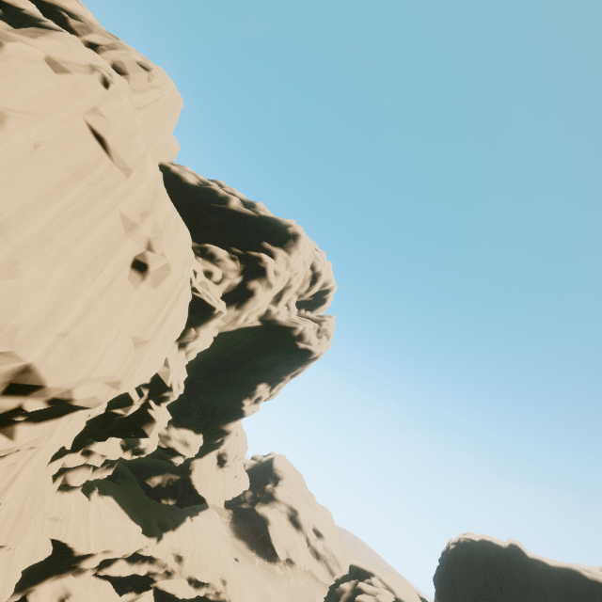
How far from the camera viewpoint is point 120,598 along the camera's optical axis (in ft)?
108

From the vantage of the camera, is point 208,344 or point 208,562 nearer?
point 208,344

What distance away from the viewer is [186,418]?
3597 centimetres

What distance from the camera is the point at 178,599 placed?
3700 cm

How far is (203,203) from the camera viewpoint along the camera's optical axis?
92.5 ft

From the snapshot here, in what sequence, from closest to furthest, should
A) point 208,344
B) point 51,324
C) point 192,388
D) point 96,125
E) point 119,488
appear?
point 51,324
point 96,125
point 208,344
point 192,388
point 119,488

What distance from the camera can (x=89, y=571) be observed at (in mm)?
27781

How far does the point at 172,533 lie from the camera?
38.8m

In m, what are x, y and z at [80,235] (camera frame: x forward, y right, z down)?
(9.24, -6.77, -2.01)

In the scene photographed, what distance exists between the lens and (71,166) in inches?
350

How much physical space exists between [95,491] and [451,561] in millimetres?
52100

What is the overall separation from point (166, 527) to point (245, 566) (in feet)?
129

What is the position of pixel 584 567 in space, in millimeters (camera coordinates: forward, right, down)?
(35719, 33654, 31645)

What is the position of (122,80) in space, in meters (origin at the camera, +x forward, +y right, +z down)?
(13.74, -8.14, -10.07)

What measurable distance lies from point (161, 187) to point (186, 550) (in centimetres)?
4611

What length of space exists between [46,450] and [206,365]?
2372 cm

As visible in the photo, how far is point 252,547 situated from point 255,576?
11.1 metres

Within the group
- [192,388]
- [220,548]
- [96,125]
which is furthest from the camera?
[220,548]

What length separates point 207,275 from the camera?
24578 millimetres

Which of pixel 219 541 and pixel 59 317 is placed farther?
pixel 219 541

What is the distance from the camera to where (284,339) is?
36.2m

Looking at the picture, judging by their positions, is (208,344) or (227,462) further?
(227,462)

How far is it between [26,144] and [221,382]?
32317 mm
